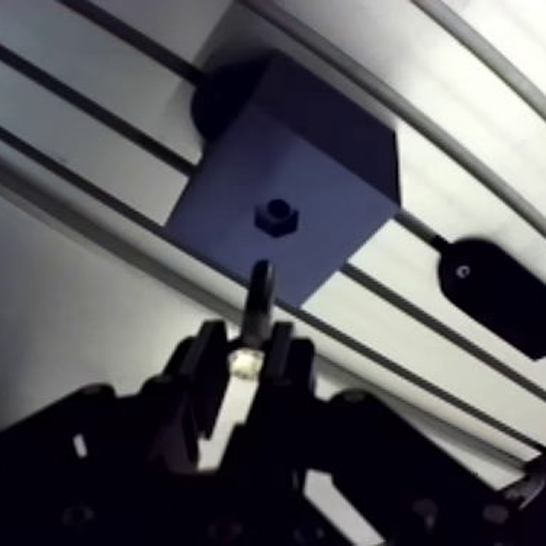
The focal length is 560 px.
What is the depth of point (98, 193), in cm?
31.2
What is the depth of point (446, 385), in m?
0.406
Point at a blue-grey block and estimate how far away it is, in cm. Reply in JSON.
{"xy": [301, 153], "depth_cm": 21.0}
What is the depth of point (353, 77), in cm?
26.3
